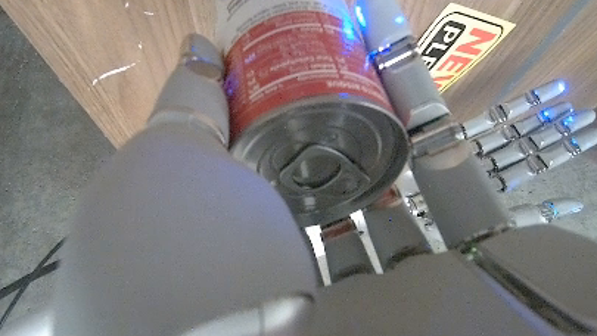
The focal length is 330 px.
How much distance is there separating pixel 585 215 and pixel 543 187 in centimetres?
10.2

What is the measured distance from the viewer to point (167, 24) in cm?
22.4

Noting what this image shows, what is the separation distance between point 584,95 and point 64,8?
688mm

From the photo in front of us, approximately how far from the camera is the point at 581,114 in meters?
0.344

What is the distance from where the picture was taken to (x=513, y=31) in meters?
0.363

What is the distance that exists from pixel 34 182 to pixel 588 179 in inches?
54.23

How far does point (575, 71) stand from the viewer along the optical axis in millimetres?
482

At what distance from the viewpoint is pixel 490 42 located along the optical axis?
0.360 metres

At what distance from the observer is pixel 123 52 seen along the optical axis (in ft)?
0.751

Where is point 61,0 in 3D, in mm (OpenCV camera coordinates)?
(-142, -92, 188)

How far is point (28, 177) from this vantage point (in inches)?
30.13

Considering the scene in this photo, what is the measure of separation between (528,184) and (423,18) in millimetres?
727

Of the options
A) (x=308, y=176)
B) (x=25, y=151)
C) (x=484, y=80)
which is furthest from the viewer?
(x=25, y=151)

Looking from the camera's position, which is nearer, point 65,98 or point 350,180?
point 350,180

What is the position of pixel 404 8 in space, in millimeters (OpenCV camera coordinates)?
(85, -119, 286)

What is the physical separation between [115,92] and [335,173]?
22.5 cm

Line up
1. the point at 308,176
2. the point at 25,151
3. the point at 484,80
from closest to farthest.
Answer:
the point at 308,176 → the point at 484,80 → the point at 25,151

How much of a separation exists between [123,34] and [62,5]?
0.120 feet

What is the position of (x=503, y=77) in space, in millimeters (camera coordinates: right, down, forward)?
(248, -100, 436)

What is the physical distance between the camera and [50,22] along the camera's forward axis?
196 mm

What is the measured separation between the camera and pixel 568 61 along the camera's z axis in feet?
1.477
